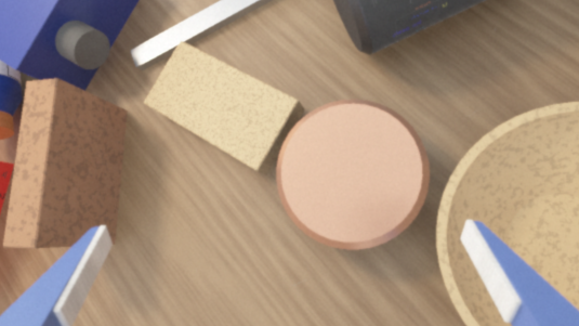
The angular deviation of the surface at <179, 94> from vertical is 90°.
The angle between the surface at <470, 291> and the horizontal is 51°.
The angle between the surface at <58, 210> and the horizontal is 90°.
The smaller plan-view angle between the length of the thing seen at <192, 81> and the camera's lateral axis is 31°.
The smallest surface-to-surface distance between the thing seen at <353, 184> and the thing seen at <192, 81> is 0.01 metres.
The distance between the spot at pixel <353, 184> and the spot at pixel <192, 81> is 0.13 metres.
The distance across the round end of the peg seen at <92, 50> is 0.03 metres.
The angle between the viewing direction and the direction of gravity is 17°.
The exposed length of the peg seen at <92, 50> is 0.02 metres.
